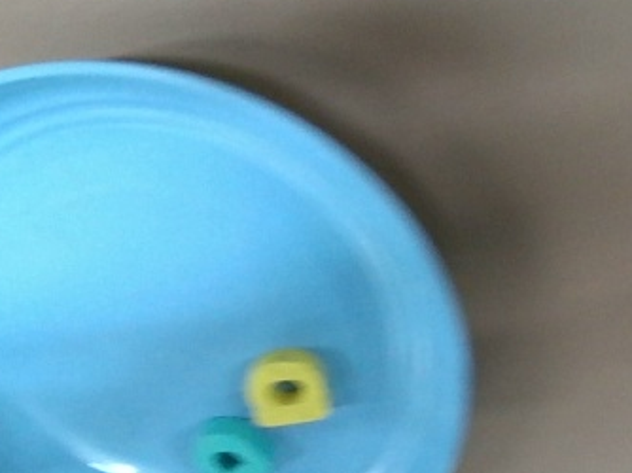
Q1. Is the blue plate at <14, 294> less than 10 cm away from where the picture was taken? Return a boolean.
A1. False

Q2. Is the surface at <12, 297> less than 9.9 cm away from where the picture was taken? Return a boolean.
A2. False

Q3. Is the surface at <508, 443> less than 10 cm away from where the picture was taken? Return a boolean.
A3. False

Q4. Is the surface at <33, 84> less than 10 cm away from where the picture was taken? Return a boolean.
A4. False

